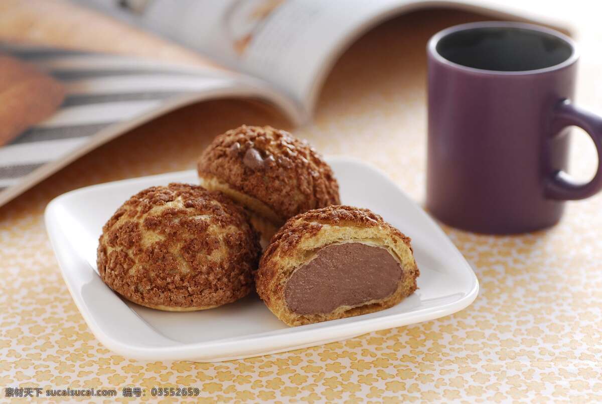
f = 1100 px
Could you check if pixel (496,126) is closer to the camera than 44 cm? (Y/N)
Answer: N
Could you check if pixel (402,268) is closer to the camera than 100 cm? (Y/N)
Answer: Y
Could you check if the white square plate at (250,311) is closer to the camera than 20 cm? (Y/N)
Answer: N
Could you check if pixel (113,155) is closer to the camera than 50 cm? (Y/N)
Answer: N
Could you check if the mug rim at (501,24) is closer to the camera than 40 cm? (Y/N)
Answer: N
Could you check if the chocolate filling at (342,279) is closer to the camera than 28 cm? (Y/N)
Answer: N
